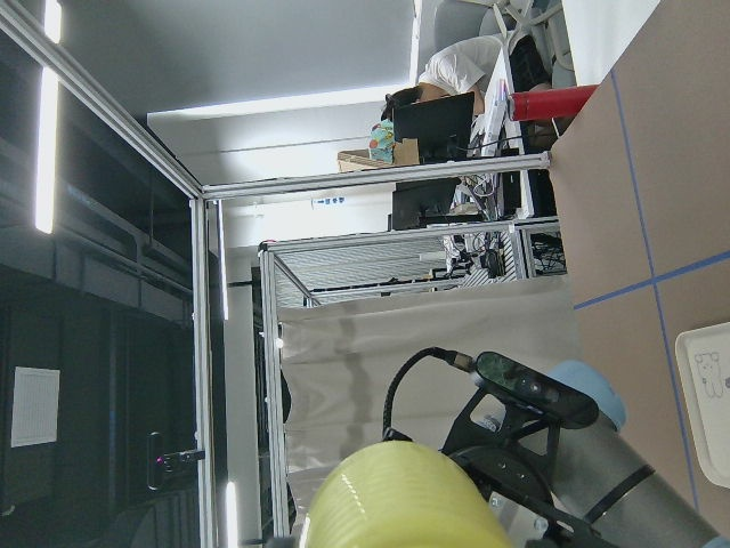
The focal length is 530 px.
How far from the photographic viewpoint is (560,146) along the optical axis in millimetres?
1267

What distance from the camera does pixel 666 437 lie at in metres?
0.904

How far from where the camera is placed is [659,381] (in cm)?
90.8

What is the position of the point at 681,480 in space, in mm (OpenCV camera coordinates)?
(520, 343, 868)

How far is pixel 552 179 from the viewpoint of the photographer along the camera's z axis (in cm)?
134.5

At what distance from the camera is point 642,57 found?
0.863 metres

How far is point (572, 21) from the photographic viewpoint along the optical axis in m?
1.369

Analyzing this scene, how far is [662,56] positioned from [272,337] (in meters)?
1.448

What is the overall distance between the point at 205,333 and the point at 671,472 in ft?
3.331

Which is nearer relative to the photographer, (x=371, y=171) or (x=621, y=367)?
(x=621, y=367)

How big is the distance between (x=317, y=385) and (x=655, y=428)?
1162 mm

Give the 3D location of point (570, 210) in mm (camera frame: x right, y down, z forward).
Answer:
(484, -146, 1249)

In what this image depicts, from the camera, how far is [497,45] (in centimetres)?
258.1

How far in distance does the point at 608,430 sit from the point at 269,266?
1687 millimetres

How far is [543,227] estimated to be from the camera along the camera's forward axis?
1.944 metres

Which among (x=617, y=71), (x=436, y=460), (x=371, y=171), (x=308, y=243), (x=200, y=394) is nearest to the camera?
(x=436, y=460)

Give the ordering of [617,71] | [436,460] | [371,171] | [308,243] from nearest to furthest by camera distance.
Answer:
[436,460]
[617,71]
[371,171]
[308,243]

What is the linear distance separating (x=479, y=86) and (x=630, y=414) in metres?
1.903

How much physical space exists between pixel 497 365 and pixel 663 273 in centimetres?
65.7

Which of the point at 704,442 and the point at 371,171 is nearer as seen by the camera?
the point at 704,442

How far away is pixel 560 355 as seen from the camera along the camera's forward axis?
5.938 feet

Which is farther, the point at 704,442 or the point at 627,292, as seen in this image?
the point at 627,292

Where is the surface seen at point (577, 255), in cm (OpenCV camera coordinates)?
(49.1, -4.0, 122.7)
